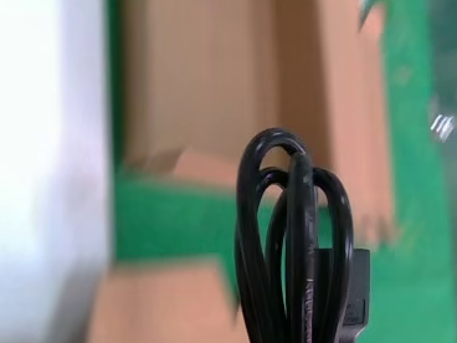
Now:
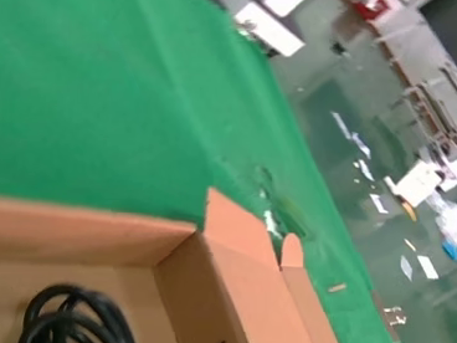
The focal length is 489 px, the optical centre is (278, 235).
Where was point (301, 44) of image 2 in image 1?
out of view
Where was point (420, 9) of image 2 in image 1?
out of view
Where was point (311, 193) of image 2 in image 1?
out of view
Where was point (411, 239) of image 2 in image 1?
out of view
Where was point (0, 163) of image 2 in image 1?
out of view
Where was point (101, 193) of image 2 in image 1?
out of view
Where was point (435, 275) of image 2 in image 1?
out of view
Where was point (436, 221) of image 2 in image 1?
out of view
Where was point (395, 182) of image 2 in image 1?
out of view
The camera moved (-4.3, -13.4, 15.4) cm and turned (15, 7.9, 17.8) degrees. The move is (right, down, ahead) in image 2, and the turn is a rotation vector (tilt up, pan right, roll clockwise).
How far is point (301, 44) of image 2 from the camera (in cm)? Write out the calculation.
Same point in image 1: out of view, so can't triangulate
Estimated depth ≈ 296.4 cm
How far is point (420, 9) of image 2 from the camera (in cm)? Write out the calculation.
Same point in image 1: out of view, so can't triangulate
Estimated depth ≈ 661.2 cm
